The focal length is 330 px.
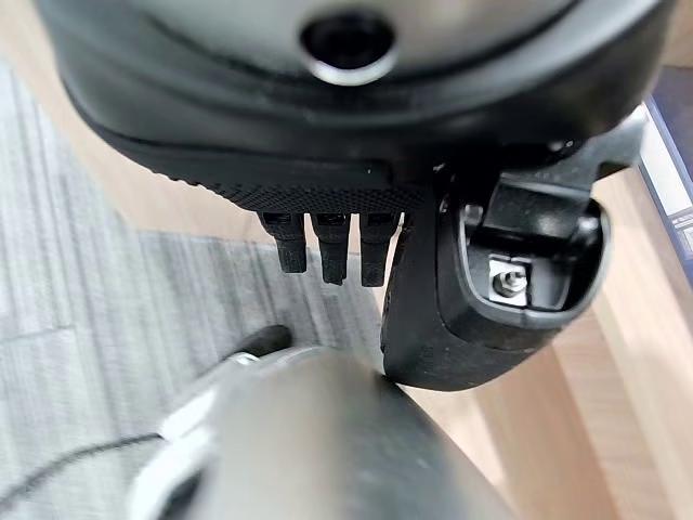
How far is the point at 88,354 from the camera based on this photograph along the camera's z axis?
56.4 centimetres

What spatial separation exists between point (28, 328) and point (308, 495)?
0.719 meters

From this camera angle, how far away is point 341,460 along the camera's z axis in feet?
0.293

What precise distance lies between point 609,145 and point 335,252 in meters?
0.115

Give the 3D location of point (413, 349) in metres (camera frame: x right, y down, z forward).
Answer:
(0.013, 0.019, 0.083)

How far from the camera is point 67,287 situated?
0.581 m

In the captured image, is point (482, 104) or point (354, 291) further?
point (354, 291)

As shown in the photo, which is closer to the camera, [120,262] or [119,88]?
[119,88]

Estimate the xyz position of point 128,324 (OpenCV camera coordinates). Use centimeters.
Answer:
(-41.7, 9.2, 59.1)

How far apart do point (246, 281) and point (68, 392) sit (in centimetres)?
33.2

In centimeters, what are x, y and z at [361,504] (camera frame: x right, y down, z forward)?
(0.0, 5.4, 7.8)

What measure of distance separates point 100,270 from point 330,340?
0.442 m

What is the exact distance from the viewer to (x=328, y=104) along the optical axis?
0.046m

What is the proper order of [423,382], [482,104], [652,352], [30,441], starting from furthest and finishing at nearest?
1. [30,441]
2. [652,352]
3. [423,382]
4. [482,104]

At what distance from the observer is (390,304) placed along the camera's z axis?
9.6 cm

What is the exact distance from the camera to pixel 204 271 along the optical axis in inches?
25.36

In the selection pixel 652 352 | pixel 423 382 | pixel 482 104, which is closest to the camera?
pixel 482 104

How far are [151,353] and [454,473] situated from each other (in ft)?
2.118

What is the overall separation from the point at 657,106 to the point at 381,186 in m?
0.435

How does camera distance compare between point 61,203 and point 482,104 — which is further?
point 61,203

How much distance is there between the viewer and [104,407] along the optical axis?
0.553m

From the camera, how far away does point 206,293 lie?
0.636 meters

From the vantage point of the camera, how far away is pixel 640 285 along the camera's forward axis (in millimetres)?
321
